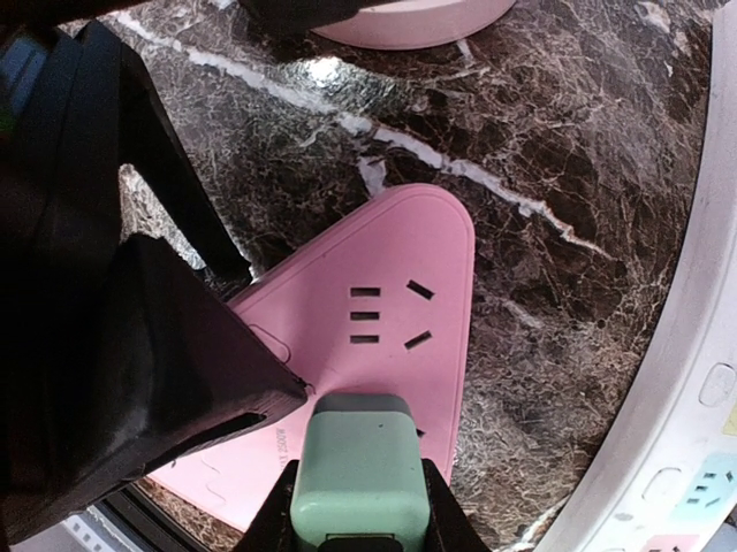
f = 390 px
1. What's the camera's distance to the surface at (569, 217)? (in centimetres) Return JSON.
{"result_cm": 12}
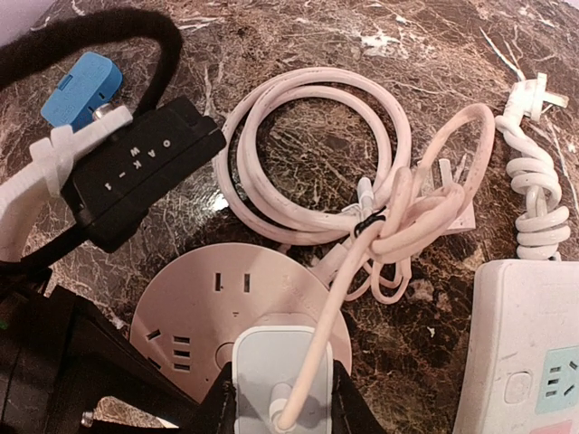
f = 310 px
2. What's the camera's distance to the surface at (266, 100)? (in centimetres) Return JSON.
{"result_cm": 17}
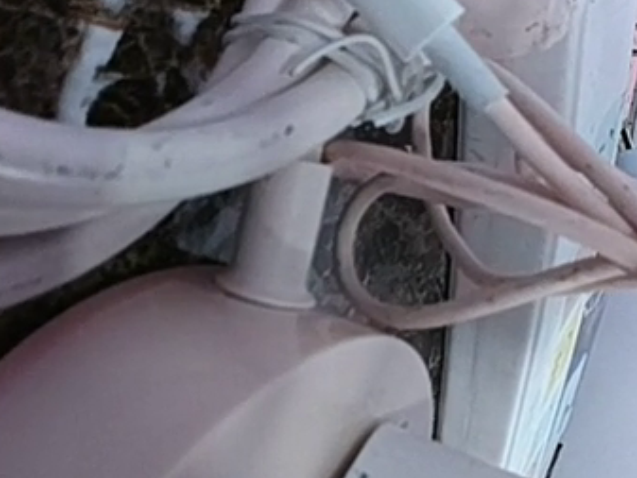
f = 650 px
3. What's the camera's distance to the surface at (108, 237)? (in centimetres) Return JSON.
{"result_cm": 7}
